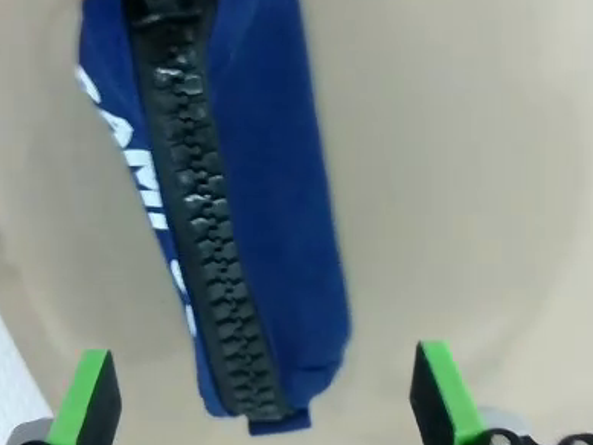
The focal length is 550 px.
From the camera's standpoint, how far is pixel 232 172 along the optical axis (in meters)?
0.174

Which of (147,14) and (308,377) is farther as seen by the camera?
(308,377)

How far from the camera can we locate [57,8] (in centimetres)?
22.5

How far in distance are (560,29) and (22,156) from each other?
0.930 ft

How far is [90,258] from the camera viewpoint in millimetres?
277

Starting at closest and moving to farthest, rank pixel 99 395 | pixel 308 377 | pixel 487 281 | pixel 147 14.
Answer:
pixel 99 395 < pixel 147 14 < pixel 308 377 < pixel 487 281

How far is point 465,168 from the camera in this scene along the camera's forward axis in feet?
0.915

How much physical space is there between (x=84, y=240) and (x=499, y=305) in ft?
0.786

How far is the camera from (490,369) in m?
0.336

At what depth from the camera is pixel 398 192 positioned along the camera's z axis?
0.280 m

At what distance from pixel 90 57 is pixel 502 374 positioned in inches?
12.09

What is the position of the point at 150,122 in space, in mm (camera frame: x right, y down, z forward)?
(-44, -30, 160)

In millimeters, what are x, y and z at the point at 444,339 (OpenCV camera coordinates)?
(89, 70, 321)

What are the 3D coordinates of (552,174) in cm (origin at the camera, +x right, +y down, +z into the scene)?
(14.3, -2.5, 28.6)

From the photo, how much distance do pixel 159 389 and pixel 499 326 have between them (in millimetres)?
210

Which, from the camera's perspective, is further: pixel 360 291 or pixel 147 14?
pixel 360 291

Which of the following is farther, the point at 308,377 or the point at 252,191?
the point at 308,377

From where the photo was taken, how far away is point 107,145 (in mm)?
254

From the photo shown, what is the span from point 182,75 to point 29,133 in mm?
133

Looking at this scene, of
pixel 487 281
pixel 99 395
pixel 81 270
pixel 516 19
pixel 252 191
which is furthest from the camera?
pixel 487 281

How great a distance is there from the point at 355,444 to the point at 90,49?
0.295 m

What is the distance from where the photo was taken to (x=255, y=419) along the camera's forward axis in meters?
0.216

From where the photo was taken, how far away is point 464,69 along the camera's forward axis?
258 mm
